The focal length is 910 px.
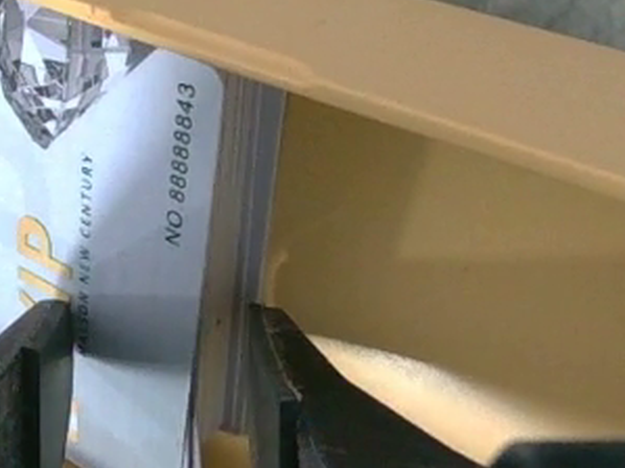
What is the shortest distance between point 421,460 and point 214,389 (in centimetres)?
7.4

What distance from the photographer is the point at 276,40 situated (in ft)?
0.313

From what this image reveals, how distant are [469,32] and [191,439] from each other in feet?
0.265

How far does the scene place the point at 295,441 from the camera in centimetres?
9.1

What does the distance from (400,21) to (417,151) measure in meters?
0.031

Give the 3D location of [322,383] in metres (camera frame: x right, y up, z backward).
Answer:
(0.001, -0.017, -0.105)

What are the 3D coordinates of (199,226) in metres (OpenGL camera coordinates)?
(-0.017, 0.001, -0.130)

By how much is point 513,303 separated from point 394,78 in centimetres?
5.6

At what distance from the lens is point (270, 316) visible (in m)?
0.135

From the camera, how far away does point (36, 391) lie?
111 millimetres

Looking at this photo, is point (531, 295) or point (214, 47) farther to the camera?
point (531, 295)

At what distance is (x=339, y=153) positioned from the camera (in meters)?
0.141

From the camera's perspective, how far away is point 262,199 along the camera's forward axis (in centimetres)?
14.5

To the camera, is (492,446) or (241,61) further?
(492,446)

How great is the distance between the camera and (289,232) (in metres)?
0.152

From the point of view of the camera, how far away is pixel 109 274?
0.456ft

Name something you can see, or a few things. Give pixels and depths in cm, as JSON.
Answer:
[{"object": "credit cards", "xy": [99, 218], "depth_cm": 13.5}, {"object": "orange oval tray", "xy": [548, 115], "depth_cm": 8.8}]

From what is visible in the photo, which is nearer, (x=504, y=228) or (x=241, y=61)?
(x=241, y=61)
